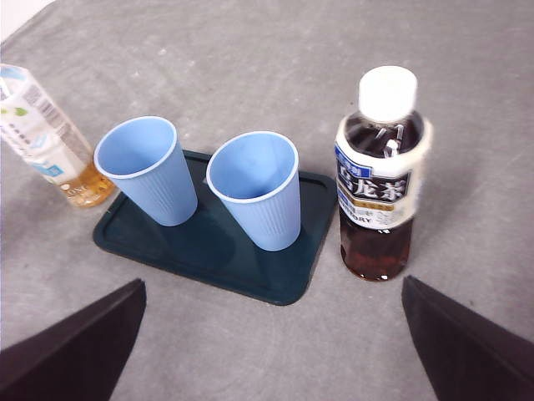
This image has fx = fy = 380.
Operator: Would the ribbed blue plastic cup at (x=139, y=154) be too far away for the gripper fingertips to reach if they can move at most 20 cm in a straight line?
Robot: Yes
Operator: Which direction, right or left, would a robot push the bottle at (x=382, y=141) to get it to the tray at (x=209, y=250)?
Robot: Left
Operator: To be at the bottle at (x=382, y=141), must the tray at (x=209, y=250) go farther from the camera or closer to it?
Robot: Closer
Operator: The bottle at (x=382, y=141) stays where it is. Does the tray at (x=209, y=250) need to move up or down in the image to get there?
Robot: Up
